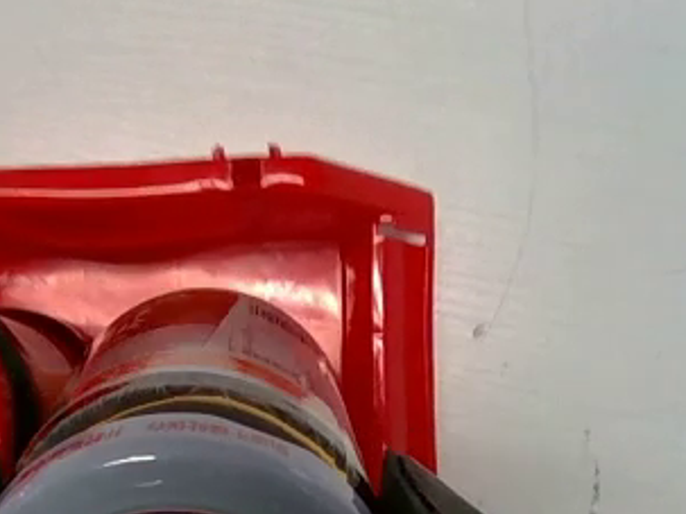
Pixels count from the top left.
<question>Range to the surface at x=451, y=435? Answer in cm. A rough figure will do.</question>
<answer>Roughly 30 centimetres</answer>
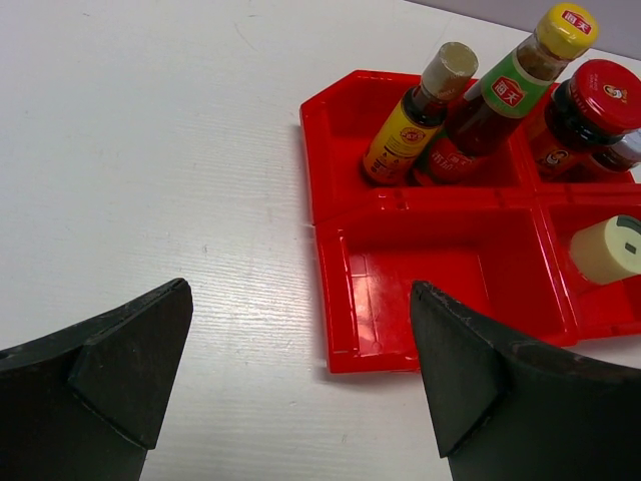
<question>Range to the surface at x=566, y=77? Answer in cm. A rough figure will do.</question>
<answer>Roughly 49 centimetres</answer>
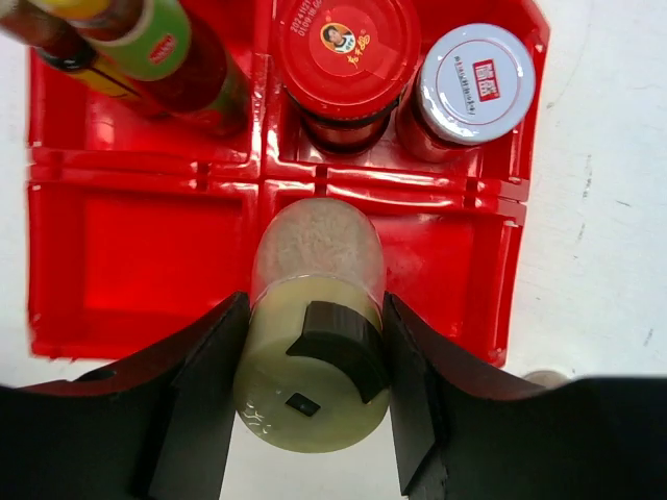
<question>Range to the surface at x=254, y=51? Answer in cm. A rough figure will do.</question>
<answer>Roughly 23 centimetres</answer>
